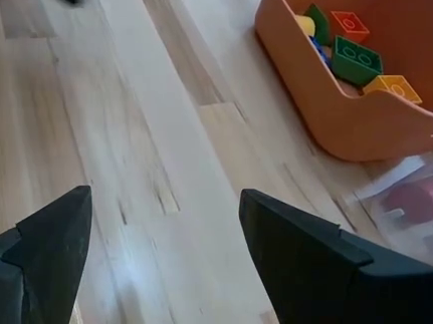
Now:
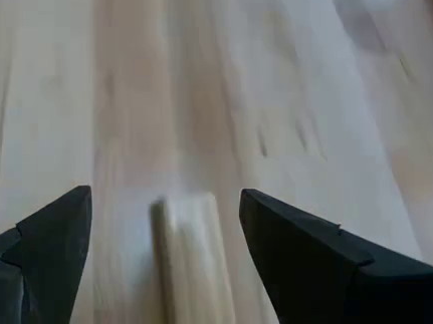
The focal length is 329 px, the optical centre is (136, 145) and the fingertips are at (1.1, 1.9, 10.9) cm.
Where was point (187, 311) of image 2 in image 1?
out of view
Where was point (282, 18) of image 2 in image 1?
[129, 90]
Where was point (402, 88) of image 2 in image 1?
[240, 130]
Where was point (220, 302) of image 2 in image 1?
out of view
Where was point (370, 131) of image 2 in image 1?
[218, 177]
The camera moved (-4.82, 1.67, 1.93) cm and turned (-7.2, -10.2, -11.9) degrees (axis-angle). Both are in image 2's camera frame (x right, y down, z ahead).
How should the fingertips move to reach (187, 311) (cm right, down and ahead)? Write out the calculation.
In image 1: out of view, so can't triangulate
Depth ≈ 14.2 cm
Right of the camera = (x − centre x) × depth ÷ focal length = (187 − 136) × 14.2 ÷ 329 = 2.2 cm
Down from the camera = (y − centre y) × depth ÷ focal length = (311 − 145) × 14.2 ÷ 329 = 7.2 cm
From the fingertips = (right, down, depth) − fingertips = (2.2, 7.2, 14.2) − (1.1, 1.9, 10.9) = (1.1, 5.3, 3.3) cm
Between the fingers? no
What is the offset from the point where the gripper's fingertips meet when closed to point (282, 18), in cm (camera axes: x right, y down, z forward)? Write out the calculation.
In image 1: (129, 90)
Lens distortion: small
Corrected for the turn = (129, 90) rotated by (7.2, 10.2, 11.9) degrees = (205, 51)
Parallax in x = 205 − 282 = -77 px
Pixels from centre = 205 − 136 = 69 px
Depth = (focal length × move right − pixels from centre × move ahead) ÷ parallax = (329 × (-4.82) − 69 × 1.93) ÷ (-77) = (-1585.78 − 133.17) ÷ (-77) = -1718.95 ÷ (-77) = 22.3 cm
Right of the camera = (x − centre x) × depth ÷ focal length = (282 − 136) × 22.3 ÷ 329 = 9.9 cm
Down from the camera = (y − centre y) × depth ÷ focal length = (18 − 145) × 22.3 ÷ 329 = -8.6 cm
From the fingertips = (right, down, depth) − fingertips = (9.9, -8.6, 22.3) − (1.1, 1.9, 10.9) = (8.8, -10.5, 11.4) cm
Between the fingers? no
